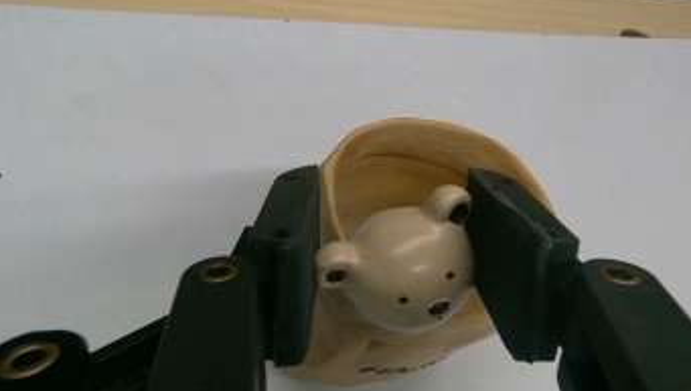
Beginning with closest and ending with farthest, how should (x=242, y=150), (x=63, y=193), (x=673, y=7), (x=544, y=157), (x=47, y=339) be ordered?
(x=47, y=339), (x=63, y=193), (x=242, y=150), (x=544, y=157), (x=673, y=7)

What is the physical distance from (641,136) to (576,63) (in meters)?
0.071

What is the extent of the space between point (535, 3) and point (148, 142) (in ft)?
1.177

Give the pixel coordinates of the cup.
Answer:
(410, 175)

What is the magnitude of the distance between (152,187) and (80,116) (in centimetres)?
5.0

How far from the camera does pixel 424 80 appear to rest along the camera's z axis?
0.896 feet

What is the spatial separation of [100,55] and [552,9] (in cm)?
37.1

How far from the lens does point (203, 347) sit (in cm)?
5.9

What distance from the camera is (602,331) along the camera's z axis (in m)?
0.063

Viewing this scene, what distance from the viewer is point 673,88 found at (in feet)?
1.115

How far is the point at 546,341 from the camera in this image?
81 millimetres

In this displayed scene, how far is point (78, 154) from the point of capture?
0.637ft

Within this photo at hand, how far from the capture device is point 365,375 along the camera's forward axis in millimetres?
147

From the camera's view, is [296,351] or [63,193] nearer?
[296,351]

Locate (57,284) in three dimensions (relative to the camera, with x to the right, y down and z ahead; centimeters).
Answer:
(-10.7, 3.3, 16.6)

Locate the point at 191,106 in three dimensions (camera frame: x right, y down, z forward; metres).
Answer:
(-0.076, -0.044, 0.222)

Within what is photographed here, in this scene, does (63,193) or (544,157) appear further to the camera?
(544,157)

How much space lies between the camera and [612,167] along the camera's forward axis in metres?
0.275
